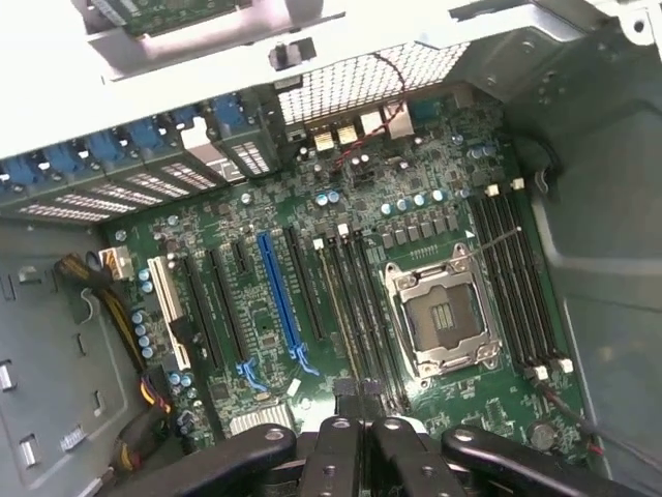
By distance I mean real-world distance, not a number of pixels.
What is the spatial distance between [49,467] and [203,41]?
30.4cm

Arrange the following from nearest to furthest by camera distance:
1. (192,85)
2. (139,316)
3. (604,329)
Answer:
(192,85) → (604,329) → (139,316)

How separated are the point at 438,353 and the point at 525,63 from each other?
20.5cm

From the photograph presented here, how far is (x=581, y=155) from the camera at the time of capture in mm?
254

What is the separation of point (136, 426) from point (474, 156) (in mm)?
300

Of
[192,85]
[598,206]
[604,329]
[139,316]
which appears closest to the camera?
[192,85]

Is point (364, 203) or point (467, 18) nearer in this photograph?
point (467, 18)

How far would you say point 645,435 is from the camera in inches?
10.50

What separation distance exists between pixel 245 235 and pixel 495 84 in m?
0.201

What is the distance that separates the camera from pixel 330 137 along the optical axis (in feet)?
0.986

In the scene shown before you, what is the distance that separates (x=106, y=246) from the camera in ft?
1.022

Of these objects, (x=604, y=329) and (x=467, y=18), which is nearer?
(x=467, y=18)

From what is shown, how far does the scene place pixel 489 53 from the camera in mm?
230

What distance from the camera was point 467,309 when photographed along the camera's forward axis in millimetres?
317

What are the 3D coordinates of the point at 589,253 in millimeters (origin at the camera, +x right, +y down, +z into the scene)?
(176, 0, 274)

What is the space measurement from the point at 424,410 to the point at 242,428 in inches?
5.56

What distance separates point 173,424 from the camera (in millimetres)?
300

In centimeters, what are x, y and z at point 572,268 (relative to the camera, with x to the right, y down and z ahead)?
(17.7, 1.1, 29.5)

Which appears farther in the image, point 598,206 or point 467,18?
point 598,206

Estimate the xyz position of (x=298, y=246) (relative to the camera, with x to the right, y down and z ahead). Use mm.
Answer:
(-24, -5, 308)

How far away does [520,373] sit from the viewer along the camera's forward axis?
0.314 metres

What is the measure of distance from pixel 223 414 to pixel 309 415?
0.067 metres

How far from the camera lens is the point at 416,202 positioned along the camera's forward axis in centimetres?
30.9
